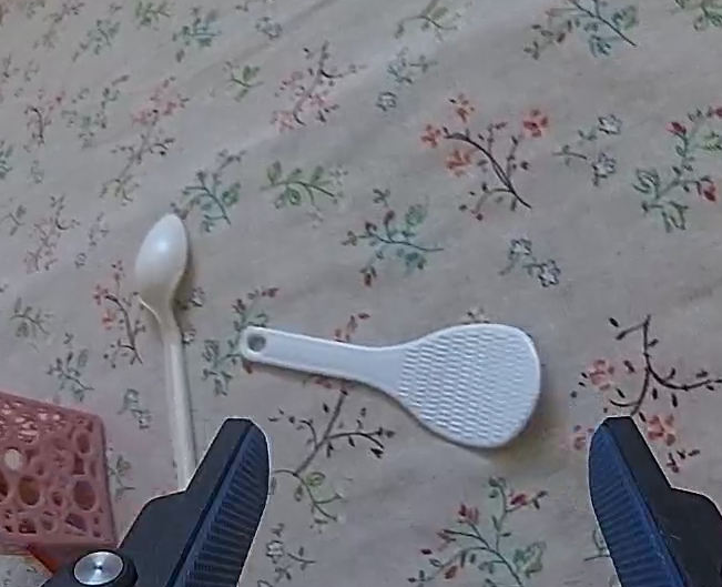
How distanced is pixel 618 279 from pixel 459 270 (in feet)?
0.202

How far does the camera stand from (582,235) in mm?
240

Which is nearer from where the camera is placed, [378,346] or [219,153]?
[378,346]

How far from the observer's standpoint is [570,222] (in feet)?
0.797

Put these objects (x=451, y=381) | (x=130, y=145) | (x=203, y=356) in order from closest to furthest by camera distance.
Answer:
(x=451, y=381) < (x=203, y=356) < (x=130, y=145)

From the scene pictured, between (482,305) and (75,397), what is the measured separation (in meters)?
0.227

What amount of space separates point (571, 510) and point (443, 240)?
115mm

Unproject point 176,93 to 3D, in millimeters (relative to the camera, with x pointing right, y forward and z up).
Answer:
(-111, 382, 117)

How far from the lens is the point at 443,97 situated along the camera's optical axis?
28.4 cm

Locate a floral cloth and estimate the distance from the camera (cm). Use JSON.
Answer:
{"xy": [454, 41], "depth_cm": 28.8}

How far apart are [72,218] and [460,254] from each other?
0.844 ft

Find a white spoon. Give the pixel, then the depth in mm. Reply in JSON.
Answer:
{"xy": [170, 319], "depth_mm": 319}

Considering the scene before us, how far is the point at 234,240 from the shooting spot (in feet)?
1.045

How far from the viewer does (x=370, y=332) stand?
0.271 m

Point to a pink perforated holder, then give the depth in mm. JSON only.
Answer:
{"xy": [9, 476], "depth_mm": 265}

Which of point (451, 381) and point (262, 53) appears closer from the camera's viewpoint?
point (451, 381)

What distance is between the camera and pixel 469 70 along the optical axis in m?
0.279

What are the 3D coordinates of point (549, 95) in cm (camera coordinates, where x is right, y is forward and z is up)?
(7.6, 26.0, 8.0)

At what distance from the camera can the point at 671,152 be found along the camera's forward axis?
0.230 metres

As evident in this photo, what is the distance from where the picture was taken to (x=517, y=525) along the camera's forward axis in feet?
0.731
